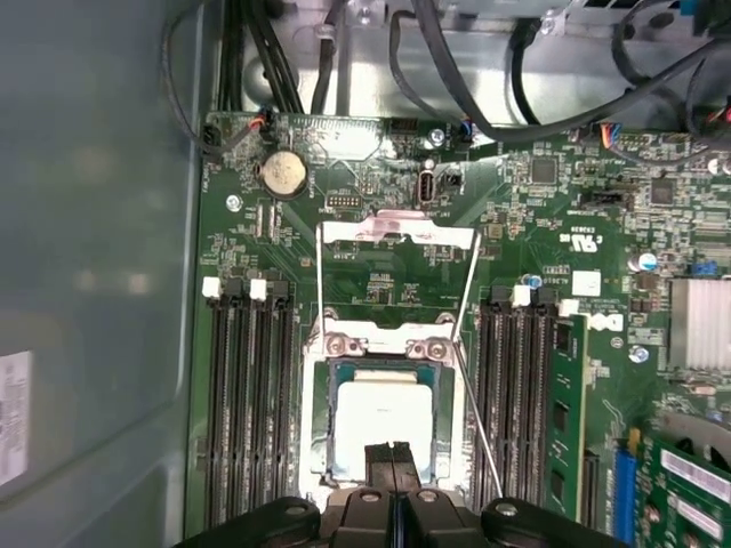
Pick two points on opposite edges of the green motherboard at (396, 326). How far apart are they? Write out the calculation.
Actual size ≈ 22.4 cm
Edges: (195, 324), (670, 331)
Size in pixels = sqrt((670 - 195)^2 + (331 - 324)^2) = 475 px
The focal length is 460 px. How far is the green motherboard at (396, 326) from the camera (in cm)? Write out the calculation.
Distance = focal length * actual size / size in pixels = 460 * 22.4 / 475 = 21.7 cm
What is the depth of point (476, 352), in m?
0.21
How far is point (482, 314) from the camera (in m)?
0.21
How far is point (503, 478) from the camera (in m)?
0.21
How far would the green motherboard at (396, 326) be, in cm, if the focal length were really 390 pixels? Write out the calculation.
Distance = focal length * actual size / size in pixels = 390 * 22.4 / 475 = 18.4 cm
